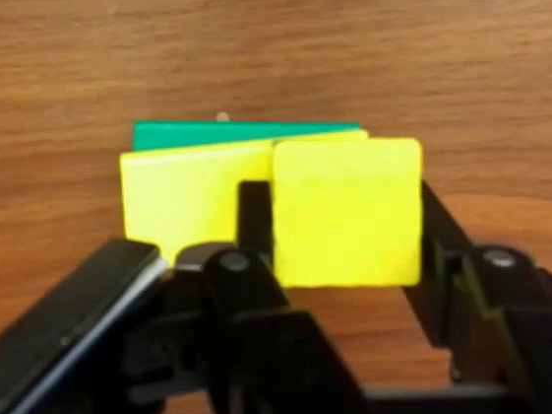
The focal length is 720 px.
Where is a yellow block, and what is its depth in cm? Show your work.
Pixel: (346, 203)
Edges: (273, 212), (421, 212)
Span in the image = 421 − 273 = 148 px
Real span ≈ 3.0 cm
Distance from the camera = focal length × real span / span in the image = 720 × 3.0 / 148 = 14.6 cm
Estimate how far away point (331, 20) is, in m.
0.228
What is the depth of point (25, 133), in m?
0.234
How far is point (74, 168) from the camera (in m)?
0.233
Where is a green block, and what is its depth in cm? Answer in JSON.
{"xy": [158, 134], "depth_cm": 21.4}
